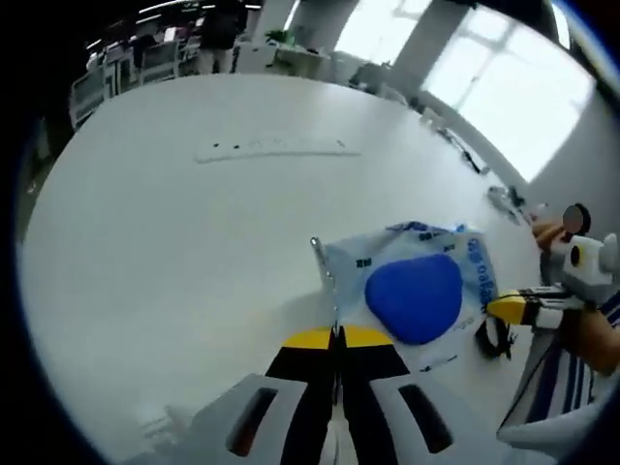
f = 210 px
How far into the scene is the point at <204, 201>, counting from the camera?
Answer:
That's 7.8 in.
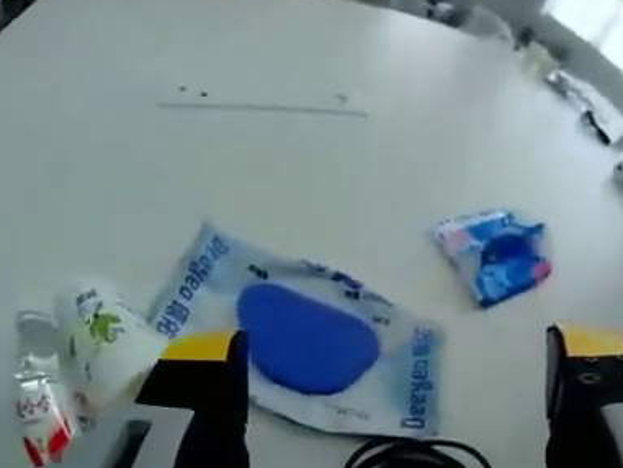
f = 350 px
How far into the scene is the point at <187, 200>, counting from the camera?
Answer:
That's 12.4 in.
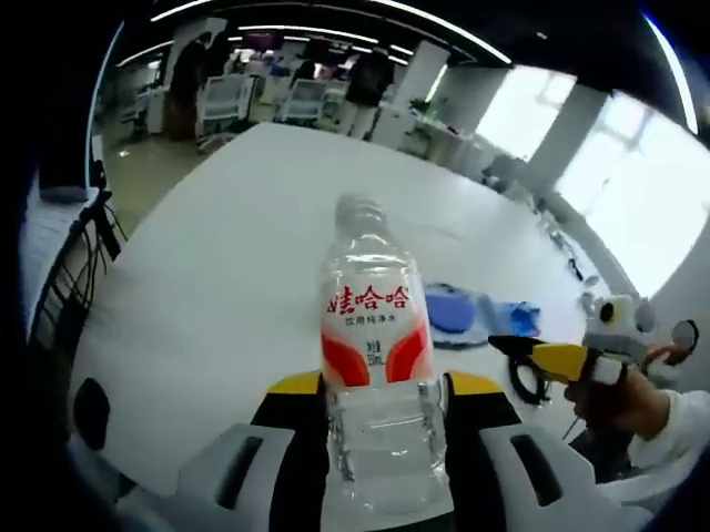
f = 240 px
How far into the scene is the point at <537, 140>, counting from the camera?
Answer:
That's 90.1 in.
